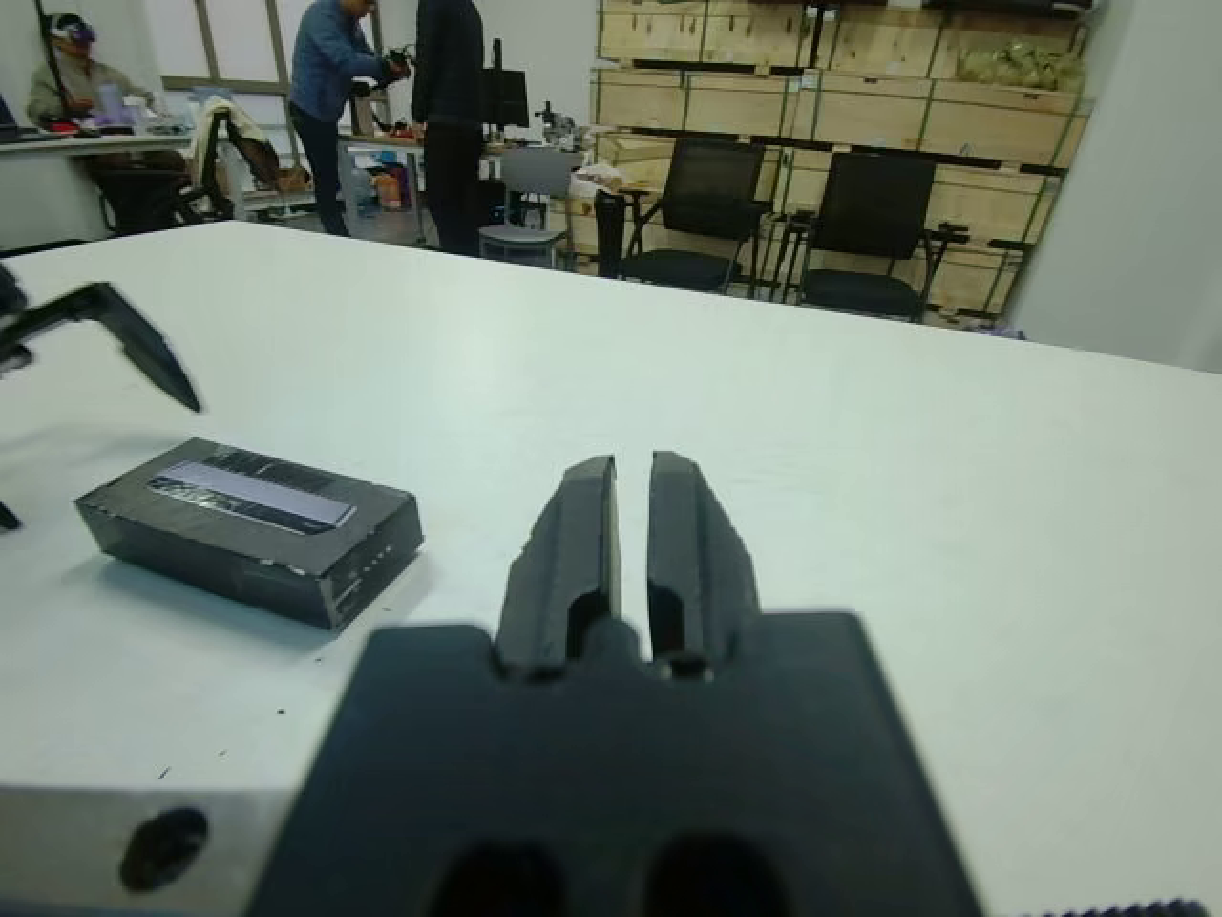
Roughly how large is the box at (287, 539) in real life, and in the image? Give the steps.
Actual size ≈ 12.4 cm
Edges: (95, 490), (402, 569)
Apparent size = √((402 - 95)² + (569 - 490)²) = 317 px
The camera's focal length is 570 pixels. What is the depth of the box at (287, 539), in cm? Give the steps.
Distance from the camera = focal length · actual size / apparent size = 570 · 12.4 / 317 = 22.3 cm
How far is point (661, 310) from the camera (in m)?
0.60
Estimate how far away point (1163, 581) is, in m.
0.28
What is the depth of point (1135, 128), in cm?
174.2
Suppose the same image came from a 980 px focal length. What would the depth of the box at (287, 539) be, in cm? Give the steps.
Distance from the camera = focal length · actual size / apparent size = 980 · 12.4 / 317 = 38.3 cm
